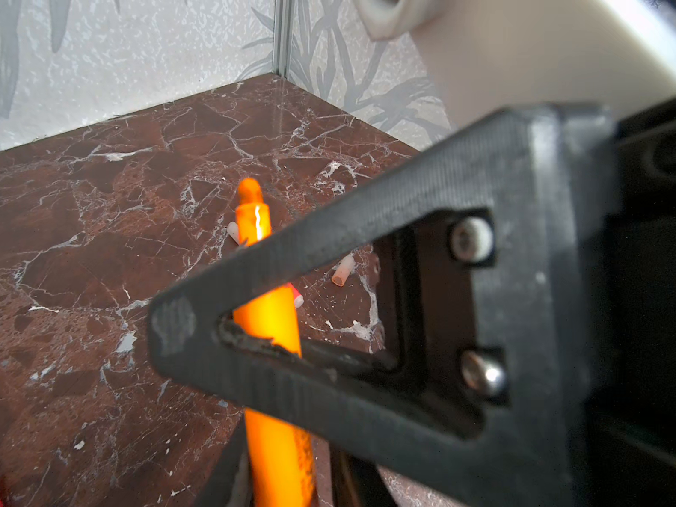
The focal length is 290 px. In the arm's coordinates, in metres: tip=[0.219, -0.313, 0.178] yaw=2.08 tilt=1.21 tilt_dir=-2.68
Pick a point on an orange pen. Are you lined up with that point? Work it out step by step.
Orange pen: pixel (279, 443)
Where the gripper would land if lowered vertically: (268, 487)
Error right in the picture ≈ -0.007 m (measured parallel to the ground, though from here the point appears right of the landing spot)
Error up in the picture ≈ -0.011 m (measured parallel to the ground, though from here the point appears above the landing spot)
Picture right, in the arm's axes = (cos(yaw), sin(yaw)) = (cos(2.08), sin(2.08)) = (-0.487, 0.873)
Picture up, in the arm's axes = (-sin(yaw), cos(yaw)) = (-0.873, -0.487)
Move = error right × picture right + error up × picture up = -0.007 × (-0.487, 0.873) + (-0.011) × (-0.873, -0.487) = (0.013, -0.001) m
Goal = tip + move = (0.219, -0.313) + (0.013, -0.001) = (0.232, -0.314) m
Distance to move = √(0.013² + (-0.001)²) = 0.013 m
Lined up (within 0.02 m)? 0.013 < 0.02, so yes
